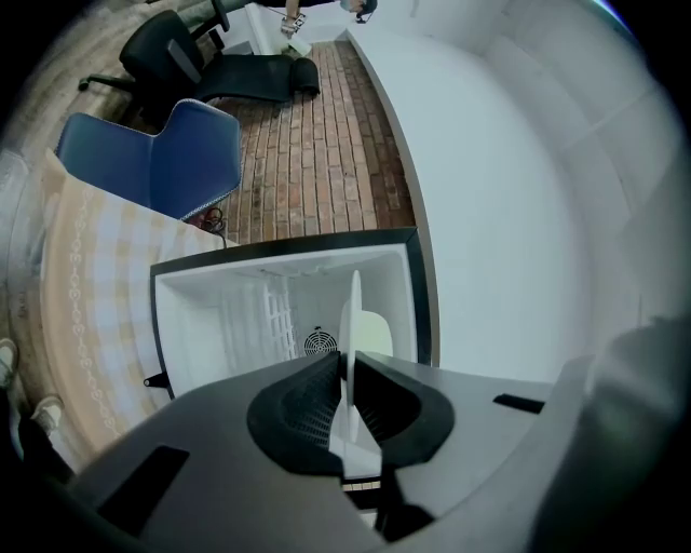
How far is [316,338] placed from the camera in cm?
37.2

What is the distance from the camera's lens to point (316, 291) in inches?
15.47

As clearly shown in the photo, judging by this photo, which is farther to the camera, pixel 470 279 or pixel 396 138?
pixel 396 138

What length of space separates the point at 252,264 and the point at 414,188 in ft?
1.923

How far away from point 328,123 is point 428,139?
49.7 centimetres

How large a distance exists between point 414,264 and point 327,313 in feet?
0.851

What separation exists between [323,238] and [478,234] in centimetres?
57.9

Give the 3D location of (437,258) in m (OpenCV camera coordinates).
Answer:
(0.291, -0.046, 0.470)

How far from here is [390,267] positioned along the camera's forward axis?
0.688 feet

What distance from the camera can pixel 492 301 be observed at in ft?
1.499

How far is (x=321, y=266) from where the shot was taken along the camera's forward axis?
254mm

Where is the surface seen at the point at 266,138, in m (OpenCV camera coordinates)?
(-0.406, -0.694, 0.648)

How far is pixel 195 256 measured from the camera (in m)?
0.194

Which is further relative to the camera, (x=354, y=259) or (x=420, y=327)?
(x=354, y=259)

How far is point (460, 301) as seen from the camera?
1.510ft

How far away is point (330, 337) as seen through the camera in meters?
0.376

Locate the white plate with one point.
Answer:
(351,325)
